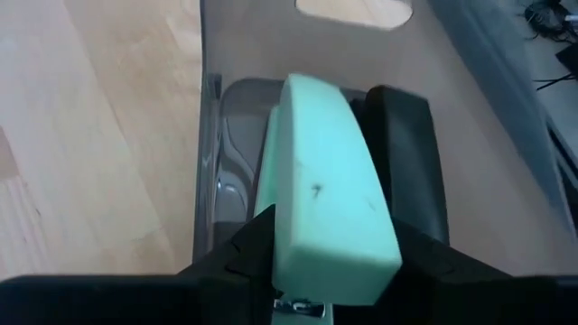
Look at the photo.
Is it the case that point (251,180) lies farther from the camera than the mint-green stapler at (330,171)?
Yes
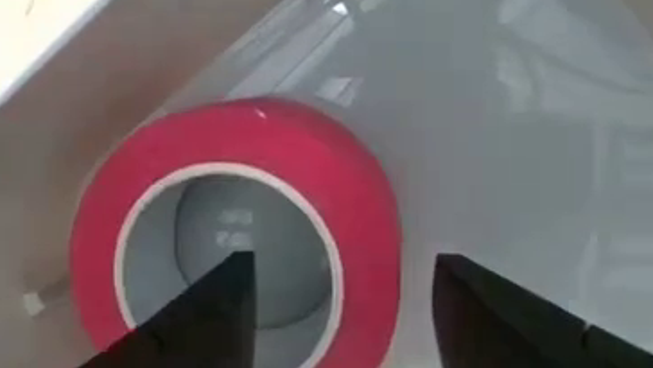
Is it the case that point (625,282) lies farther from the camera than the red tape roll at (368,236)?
Yes
